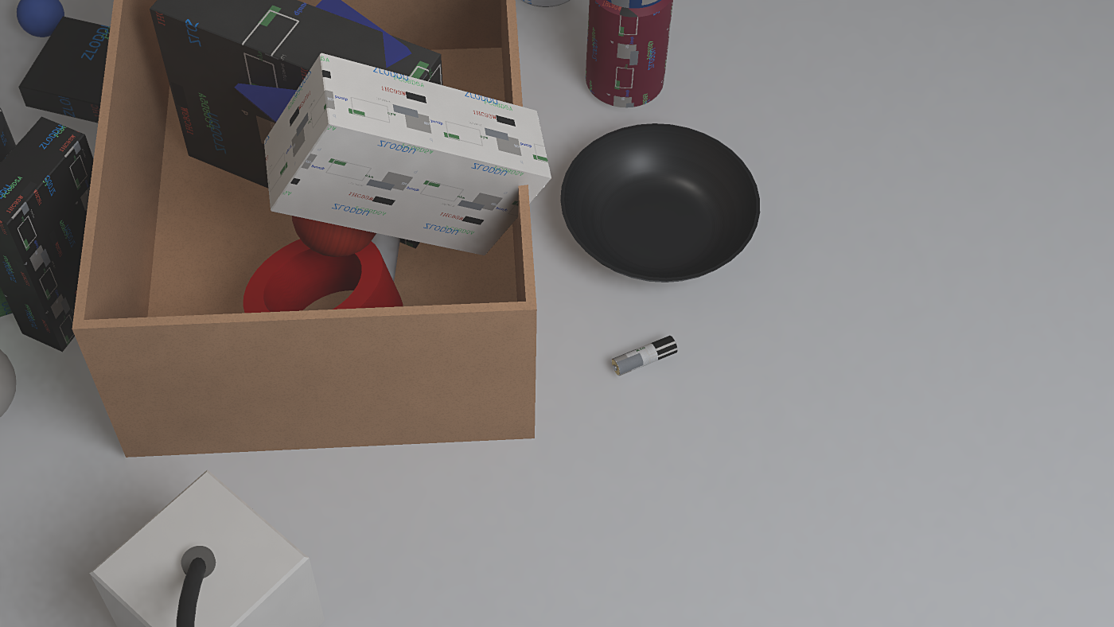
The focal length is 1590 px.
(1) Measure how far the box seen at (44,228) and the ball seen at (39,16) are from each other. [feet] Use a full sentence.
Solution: Measured in 3D, the distance from the box seen at (44,228) to the ball seen at (39,16) is 1.1 feet.
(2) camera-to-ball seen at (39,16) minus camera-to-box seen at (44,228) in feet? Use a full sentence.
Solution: The depth gap between the box seen at (44,228) and the farther ball seen at (39,16) is 0.8 feet.
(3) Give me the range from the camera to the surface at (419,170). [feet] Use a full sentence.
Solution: From the lens, the surface at (419,170) is about 3.5 feet away.
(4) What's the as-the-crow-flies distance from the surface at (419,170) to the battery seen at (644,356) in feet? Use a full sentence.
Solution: The 3D distance between the surface at (419,170) and the battery seen at (644,356) comes to 0.8 feet.
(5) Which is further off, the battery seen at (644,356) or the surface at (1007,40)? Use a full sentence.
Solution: Measured from the camera, the farther of the battery seen at (644,356) and the surface at (1007,40) is the surface at (1007,40).
